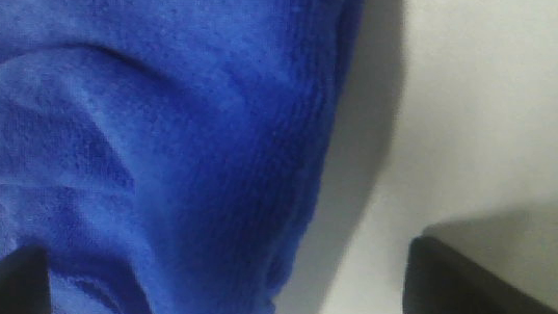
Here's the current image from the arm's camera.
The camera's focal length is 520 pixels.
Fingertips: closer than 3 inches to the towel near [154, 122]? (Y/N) Y.
